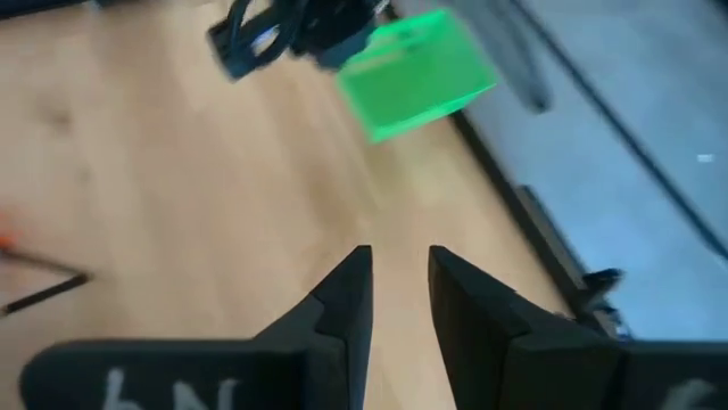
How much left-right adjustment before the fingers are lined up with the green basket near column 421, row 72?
66 millimetres right
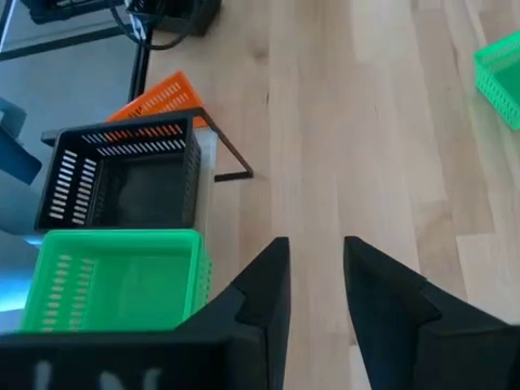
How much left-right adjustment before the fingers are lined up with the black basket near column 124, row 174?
200 millimetres left
